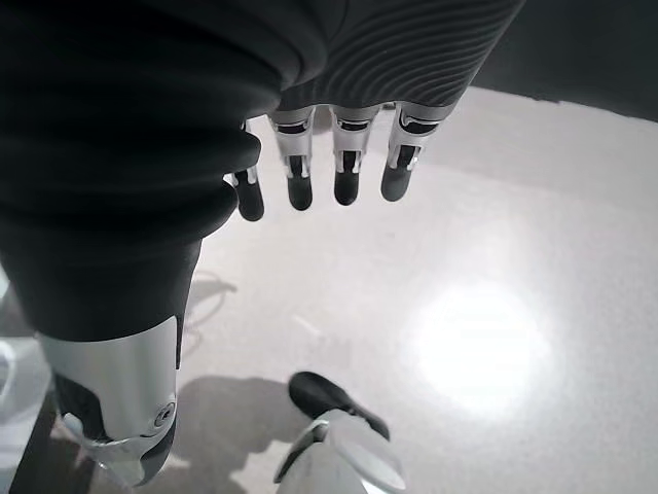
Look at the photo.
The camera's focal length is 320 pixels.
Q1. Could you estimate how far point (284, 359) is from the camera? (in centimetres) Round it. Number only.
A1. 57

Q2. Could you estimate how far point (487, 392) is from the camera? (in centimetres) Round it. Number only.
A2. 51

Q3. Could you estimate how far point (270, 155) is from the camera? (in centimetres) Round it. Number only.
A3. 64

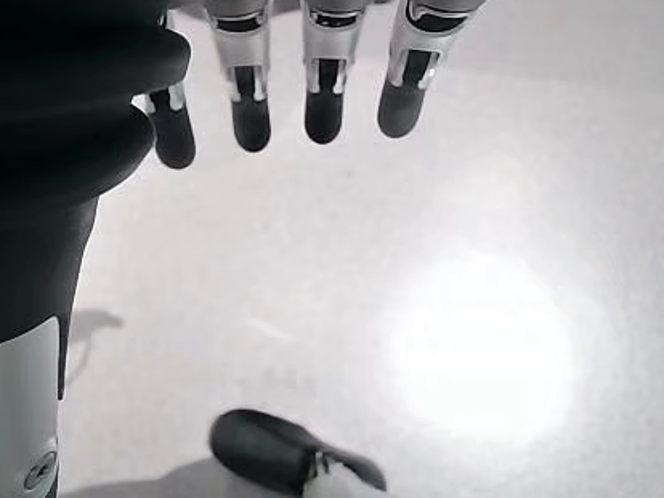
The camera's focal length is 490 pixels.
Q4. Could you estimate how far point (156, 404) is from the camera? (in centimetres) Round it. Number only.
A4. 54

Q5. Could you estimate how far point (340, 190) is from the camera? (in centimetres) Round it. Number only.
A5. 58

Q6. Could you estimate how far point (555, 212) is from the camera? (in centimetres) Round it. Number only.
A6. 57

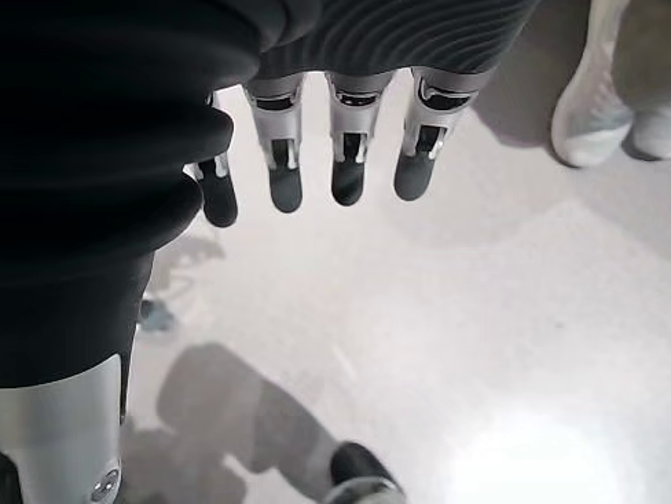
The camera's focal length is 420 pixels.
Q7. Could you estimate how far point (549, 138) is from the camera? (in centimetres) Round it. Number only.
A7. 61

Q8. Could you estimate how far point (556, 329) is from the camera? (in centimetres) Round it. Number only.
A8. 54

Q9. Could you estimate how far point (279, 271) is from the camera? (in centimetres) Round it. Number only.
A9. 60

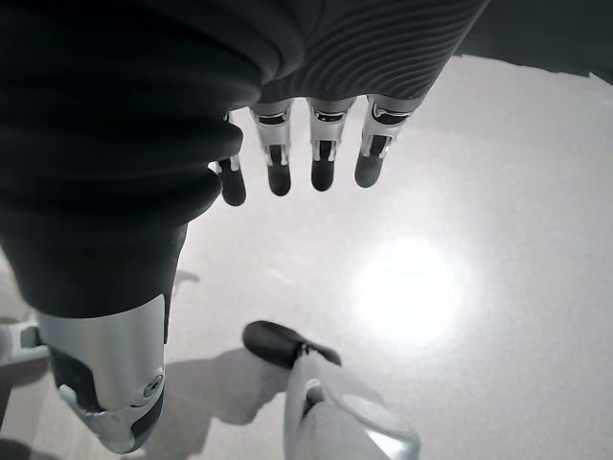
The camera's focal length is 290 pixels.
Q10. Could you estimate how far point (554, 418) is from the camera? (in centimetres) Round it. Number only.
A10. 50

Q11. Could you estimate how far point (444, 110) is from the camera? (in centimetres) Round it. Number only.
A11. 59

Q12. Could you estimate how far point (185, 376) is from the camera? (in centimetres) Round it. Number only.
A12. 54

